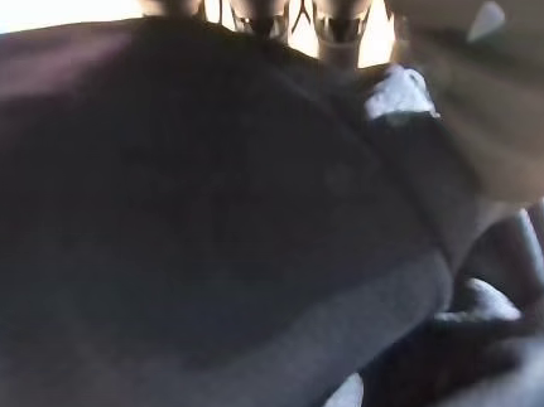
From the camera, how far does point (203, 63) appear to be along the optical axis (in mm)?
85

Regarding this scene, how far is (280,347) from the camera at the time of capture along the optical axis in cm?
6.4

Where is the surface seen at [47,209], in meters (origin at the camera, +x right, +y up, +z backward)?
(-0.041, -0.001, -0.074)

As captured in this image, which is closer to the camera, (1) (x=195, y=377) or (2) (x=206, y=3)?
(1) (x=195, y=377)

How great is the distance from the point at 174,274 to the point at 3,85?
0.04 metres

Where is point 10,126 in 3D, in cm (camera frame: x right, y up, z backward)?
(-4.7, 1.4, -7.3)

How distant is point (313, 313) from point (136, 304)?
31 millimetres

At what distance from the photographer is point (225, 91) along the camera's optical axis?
8.9 centimetres

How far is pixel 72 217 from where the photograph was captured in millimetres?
77

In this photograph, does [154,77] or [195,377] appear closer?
[195,377]

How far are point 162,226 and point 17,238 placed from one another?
2.5 centimetres

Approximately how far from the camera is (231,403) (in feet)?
0.19

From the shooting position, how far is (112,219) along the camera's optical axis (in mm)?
79

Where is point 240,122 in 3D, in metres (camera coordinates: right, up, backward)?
(-0.007, 0.018, -0.092)

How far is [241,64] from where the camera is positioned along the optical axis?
8.5 centimetres

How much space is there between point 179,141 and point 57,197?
0.03 metres

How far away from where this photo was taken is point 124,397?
2.16 inches

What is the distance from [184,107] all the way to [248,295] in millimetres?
44

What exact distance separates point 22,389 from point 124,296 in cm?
1.7

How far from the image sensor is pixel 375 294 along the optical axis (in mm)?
77

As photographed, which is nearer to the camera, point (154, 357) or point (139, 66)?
point (154, 357)
